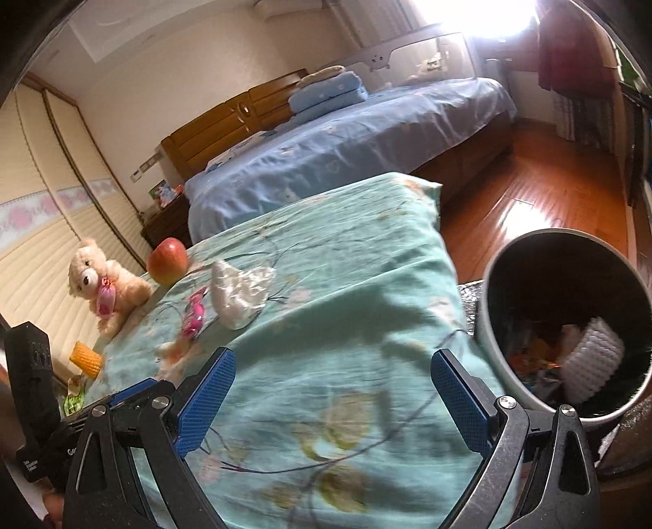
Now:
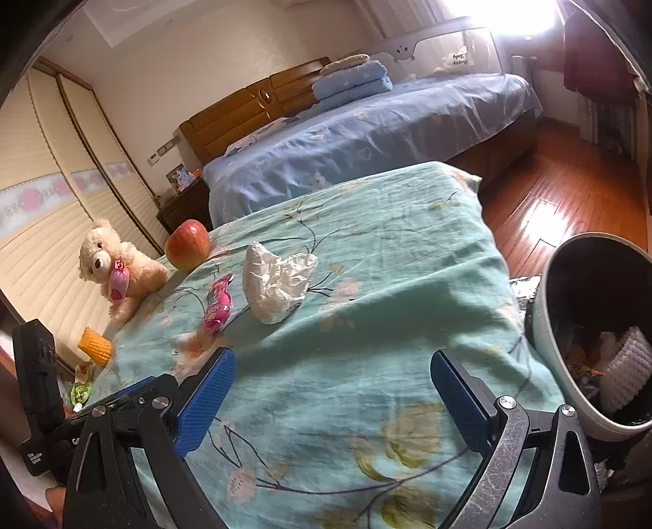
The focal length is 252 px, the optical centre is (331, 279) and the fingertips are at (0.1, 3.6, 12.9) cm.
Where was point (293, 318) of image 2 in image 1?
[254, 324]
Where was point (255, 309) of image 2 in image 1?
[222, 318]
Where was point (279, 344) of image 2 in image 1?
[241, 346]
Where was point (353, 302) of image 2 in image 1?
[299, 308]
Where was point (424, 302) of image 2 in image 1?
[360, 305]
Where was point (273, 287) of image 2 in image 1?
[234, 297]
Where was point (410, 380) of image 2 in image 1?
[346, 373]
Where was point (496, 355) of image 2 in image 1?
[421, 350]
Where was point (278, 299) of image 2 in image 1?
[239, 308]
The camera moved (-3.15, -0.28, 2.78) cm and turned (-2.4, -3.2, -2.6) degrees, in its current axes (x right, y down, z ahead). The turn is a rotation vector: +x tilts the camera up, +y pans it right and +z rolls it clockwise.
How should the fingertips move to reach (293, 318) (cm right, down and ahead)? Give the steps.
Same point in image 1: (254, 324)
Lens distortion: too large to triangulate
Depth by eye ≈ 22.0 cm
Right of the camera = (x − centre x) × depth ÷ focal length = (293 − 331) × 22.0 ÷ 252 = -3.3 cm
Down from the camera = (y − centre y) × depth ÷ focal length = (318 − 279) × 22.0 ÷ 252 = 3.4 cm
From the fingertips = (right, down, depth) − fingertips = (-3.3, 3.4, 22.0) − (0.1, 3.6, 12.9) = (-3.4, -0.2, 9.1) cm
Between the fingers? no
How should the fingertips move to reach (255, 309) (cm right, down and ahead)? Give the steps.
Same point in image 1: (222, 318)
Lens distortion: too large to triangulate
Depth by eye ≈ 21.0 cm
Right of the camera ≈ -6.6 cm
Down from the camera ≈ 2.6 cm
From the fingertips = (right, down, depth) − fingertips = (-6.6, 2.6, 21.0) − (0.1, 3.6, 12.9) = (-6.7, -1.0, 8.1) cm
Between the fingers? no
